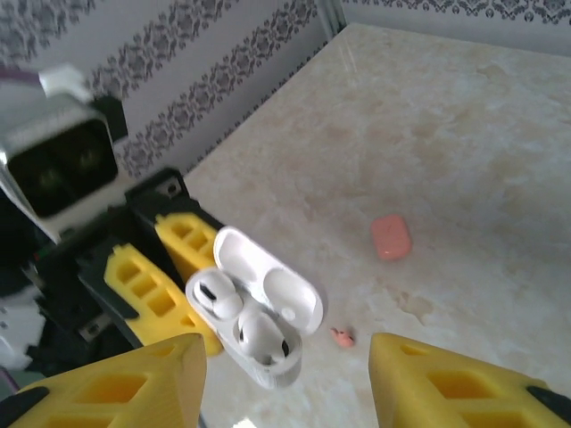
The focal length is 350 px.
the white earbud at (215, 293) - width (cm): 1.4
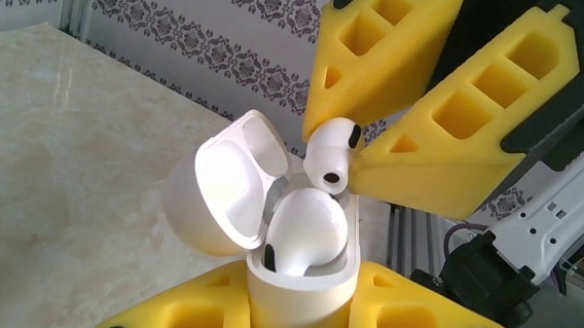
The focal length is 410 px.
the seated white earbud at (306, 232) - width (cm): 1.5
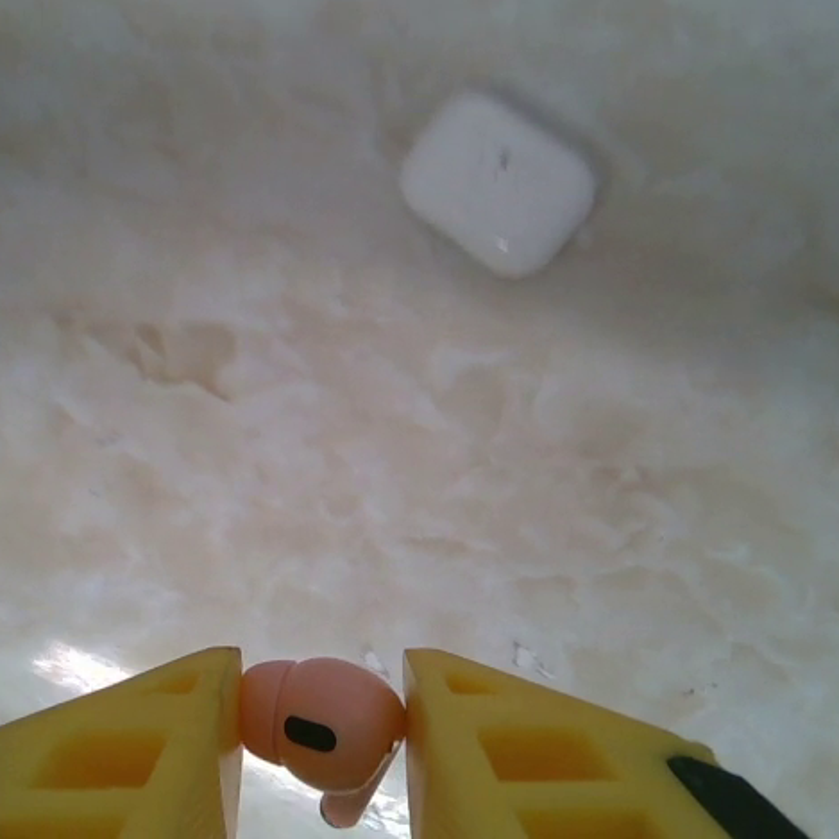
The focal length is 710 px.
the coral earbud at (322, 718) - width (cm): 2.0
